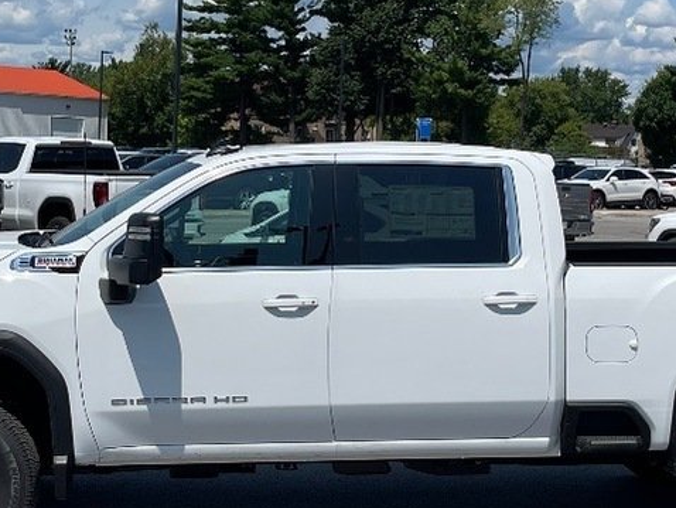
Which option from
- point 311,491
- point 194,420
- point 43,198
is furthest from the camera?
point 43,198

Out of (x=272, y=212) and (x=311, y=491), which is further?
(x=311, y=491)

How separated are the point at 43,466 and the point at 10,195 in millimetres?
16966

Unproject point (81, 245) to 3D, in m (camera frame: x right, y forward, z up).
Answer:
(-1.15, 6.45, 0.04)

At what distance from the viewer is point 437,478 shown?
8.32 m

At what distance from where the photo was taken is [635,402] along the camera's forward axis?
259 inches

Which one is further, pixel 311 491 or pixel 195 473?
pixel 311 491

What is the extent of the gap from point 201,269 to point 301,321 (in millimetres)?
509

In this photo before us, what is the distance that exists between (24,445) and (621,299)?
275cm

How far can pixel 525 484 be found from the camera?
818cm

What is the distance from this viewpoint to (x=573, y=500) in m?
7.84

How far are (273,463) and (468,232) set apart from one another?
1380mm

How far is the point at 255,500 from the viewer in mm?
7744

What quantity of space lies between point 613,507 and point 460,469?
1.39 meters

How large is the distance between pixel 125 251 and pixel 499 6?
74052 millimetres

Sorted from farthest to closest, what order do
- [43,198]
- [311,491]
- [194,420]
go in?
1. [43,198]
2. [311,491]
3. [194,420]

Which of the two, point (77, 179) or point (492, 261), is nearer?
point (492, 261)

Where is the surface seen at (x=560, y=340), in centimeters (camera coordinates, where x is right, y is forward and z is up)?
(101, 652, -39)

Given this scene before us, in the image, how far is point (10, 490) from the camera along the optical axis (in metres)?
6.33

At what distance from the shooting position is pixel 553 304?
651cm

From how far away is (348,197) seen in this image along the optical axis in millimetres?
6613

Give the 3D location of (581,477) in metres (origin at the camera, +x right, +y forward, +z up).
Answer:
(1.41, 8.38, -1.29)

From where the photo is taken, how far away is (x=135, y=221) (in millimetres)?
6194
